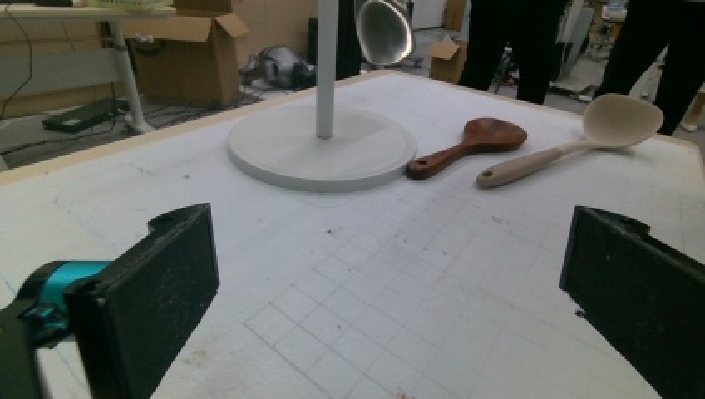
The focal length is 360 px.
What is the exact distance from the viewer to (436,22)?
5305mm

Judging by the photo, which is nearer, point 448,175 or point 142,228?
point 142,228

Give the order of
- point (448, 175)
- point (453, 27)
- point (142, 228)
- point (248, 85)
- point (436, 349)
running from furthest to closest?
point (453, 27), point (248, 85), point (448, 175), point (142, 228), point (436, 349)

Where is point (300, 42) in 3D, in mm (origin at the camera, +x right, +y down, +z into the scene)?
(-475, -1413, 3246)

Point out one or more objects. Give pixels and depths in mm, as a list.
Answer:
- dark wooden spoon (469, 145): 413 mm
- pale spoon (619, 122): 472 mm

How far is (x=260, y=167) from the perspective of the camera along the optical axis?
338 mm

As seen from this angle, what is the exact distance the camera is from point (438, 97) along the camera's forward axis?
61.3 centimetres

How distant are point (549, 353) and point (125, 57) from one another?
195.0cm

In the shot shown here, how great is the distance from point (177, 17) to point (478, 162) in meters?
2.064

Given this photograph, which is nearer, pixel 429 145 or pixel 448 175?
pixel 448 175

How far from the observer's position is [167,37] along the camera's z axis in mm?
1930

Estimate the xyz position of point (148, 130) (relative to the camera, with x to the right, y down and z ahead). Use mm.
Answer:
(-992, -333, 1745)

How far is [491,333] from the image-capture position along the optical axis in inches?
8.34

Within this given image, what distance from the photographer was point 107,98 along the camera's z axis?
209.0 cm

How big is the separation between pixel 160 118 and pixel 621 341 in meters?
2.317

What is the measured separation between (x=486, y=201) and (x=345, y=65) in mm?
1293

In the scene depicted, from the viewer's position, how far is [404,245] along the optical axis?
275 mm

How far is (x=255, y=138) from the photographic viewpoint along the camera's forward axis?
1.282ft
